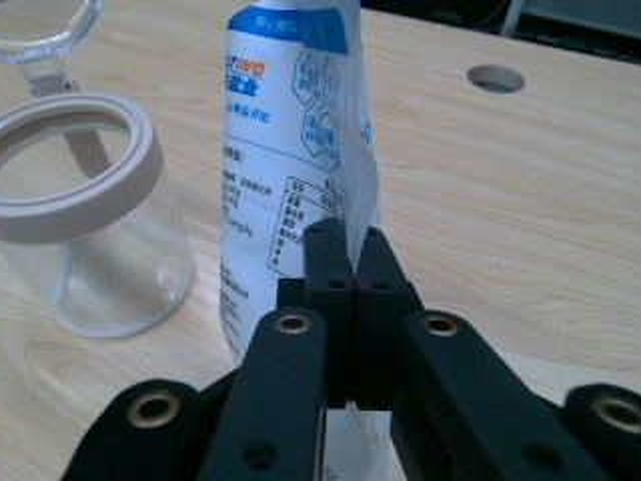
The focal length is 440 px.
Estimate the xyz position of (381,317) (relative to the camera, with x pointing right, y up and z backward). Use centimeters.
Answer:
(1.1, -1.4, -8.0)

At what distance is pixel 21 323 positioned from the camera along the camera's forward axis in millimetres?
219

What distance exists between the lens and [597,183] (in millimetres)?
301

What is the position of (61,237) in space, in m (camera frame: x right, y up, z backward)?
(-0.096, 0.001, -0.157)

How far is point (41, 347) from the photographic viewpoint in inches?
8.30

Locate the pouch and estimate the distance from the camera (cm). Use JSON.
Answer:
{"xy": [291, 189], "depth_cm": 13.0}

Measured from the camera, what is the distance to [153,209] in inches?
7.19

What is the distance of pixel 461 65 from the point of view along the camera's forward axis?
15.89 inches

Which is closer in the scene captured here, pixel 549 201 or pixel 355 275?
pixel 355 275

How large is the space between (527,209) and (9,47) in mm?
291

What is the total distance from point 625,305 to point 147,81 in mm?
388

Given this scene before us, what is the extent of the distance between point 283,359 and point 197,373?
0.157 meters

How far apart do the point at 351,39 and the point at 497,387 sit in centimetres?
7.3

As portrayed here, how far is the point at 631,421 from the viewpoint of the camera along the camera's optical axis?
0.057 metres

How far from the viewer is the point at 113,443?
5.1 cm

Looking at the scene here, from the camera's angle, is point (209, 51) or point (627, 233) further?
point (209, 51)

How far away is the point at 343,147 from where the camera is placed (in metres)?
0.102

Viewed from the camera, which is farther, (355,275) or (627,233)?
(627,233)
